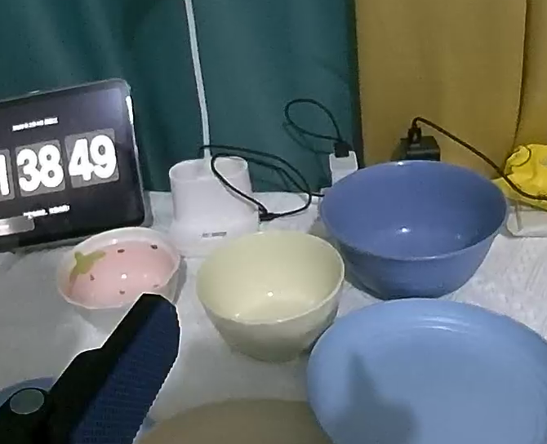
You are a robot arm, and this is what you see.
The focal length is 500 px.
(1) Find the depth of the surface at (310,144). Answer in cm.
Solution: 60.0 centimeters
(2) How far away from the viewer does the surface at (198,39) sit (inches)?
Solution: 20.2 inches
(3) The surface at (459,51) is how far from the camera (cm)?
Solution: 47.5 centimeters
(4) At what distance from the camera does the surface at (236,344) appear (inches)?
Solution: 15.7 inches
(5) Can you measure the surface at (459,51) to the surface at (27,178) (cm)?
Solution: 51.3 centimeters
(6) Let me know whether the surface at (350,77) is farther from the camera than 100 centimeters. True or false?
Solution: False
